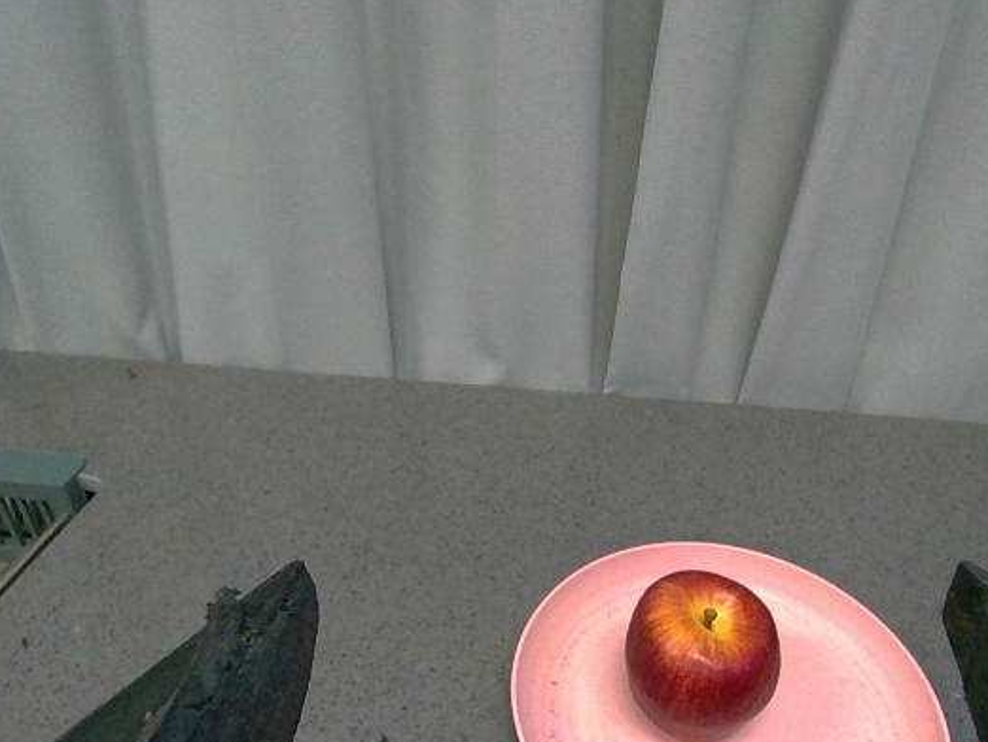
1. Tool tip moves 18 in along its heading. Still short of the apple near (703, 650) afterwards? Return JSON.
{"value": false}
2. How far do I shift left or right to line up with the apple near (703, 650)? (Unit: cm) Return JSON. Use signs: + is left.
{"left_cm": -6.2}
